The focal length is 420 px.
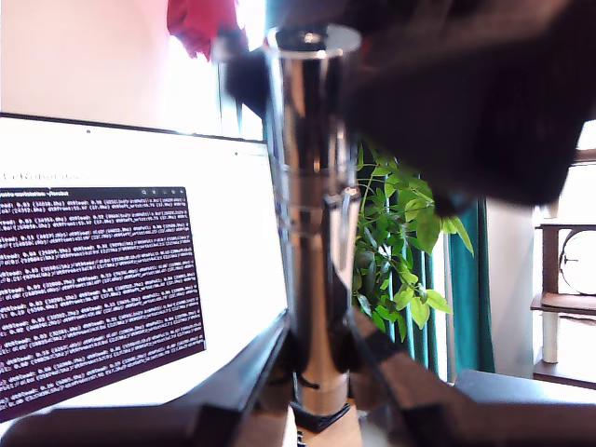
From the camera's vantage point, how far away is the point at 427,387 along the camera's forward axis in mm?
84

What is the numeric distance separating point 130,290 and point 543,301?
2305mm

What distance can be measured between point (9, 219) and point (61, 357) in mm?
135

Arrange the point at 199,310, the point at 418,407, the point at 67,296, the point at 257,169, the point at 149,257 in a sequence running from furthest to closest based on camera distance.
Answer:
the point at 257,169 → the point at 199,310 → the point at 149,257 → the point at 67,296 → the point at 418,407

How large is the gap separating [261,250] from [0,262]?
0.307m

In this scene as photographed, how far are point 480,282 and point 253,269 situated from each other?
157.7cm

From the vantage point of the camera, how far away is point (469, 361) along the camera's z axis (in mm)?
1883

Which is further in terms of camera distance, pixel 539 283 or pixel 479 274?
pixel 539 283

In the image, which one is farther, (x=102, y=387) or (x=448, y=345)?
(x=448, y=345)

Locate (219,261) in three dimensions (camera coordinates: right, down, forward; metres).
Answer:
(-0.115, 0.038, 0.544)

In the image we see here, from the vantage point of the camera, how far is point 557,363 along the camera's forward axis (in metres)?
2.247

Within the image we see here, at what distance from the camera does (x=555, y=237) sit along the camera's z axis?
86.26 inches

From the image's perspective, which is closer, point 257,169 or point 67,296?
point 67,296

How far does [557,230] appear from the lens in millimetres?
2177

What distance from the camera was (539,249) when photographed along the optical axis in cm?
228.1

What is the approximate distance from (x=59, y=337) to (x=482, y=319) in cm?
184.5

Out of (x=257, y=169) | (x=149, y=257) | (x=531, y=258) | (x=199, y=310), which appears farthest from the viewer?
(x=531, y=258)

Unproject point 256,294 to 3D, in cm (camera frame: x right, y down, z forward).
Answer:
(-7.2, 8.7, 58.4)

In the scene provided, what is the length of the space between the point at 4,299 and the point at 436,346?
1.620 m

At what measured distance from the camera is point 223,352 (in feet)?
1.750

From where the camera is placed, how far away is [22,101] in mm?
607

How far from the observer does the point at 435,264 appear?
176.2 centimetres

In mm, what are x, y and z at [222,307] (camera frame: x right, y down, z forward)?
(-110, 97, 539)
